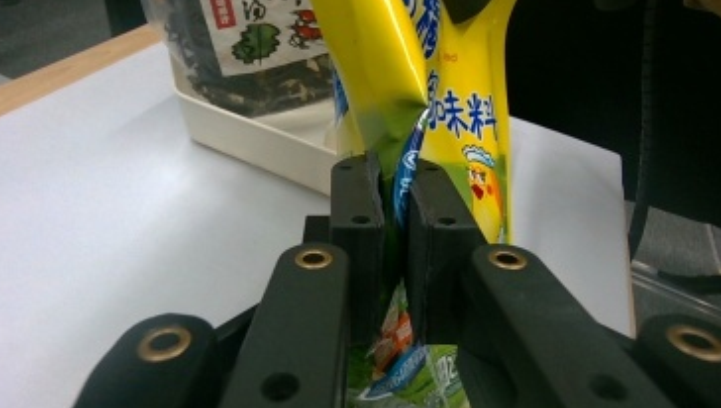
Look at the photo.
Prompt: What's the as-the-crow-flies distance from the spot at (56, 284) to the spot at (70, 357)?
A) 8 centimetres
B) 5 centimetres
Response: B

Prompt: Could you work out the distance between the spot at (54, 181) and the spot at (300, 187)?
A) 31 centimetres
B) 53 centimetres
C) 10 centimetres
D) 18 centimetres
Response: D

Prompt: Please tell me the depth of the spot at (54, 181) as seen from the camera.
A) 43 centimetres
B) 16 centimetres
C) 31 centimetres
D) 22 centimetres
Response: C

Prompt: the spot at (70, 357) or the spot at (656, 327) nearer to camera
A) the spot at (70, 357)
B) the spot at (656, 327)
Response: B

